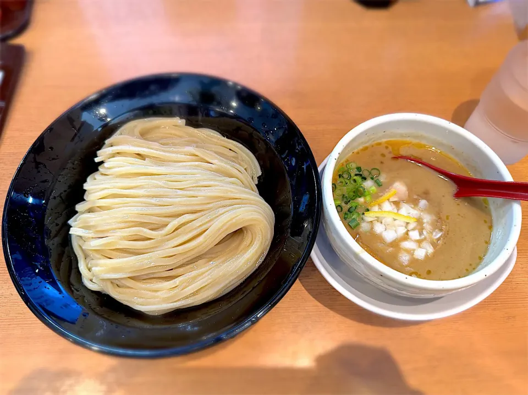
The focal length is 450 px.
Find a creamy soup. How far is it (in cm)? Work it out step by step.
Pixel: (411, 210)
Edges: (342, 162), (480, 260)
Apparent span = sqrt((480 - 342)^2 + (260 - 162)^2) = 169 px
Physical span ≈ 13.4 cm
Distance from the camera = focal length * physical span / apparent span = 450 * 13.4 / 169 = 35.7 cm
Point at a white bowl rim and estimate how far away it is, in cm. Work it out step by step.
Pixel: (383, 266)
Edges: (338, 142), (500, 266)
Apparent span = sqrt((500 - 338)^2 + (266 - 142)^2) = 204 px
Physical span ≈ 14.8 cm
Distance from the camera = focal length * physical span / apparent span = 450 * 14.8 / 204 = 32.6 cm
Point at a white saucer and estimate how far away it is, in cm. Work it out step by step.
Pixel: (394, 301)
Edges: (318, 270), (487, 296)
Apparent span = sqrt((487 - 318)^2 + (296 - 270)^2) = 171 px
Physical span ≈ 13.2 cm
Distance from the camera = focal length * physical span / apparent span = 450 * 13.2 / 171 = 34.7 cm
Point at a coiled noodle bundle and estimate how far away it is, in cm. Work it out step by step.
Pixel: (170, 217)
Edges: (81, 272), (257, 163)
Apparent span = sqrt((257 - 81)^2 + (272 - 163)^2) = 207 px
Physical span ≈ 17.0 cm
Distance from the camera = focal length * physical span / apparent span = 450 * 17.0 / 207 = 37.0 cm
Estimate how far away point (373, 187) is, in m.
0.368
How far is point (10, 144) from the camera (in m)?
0.466
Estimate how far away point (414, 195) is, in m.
0.368
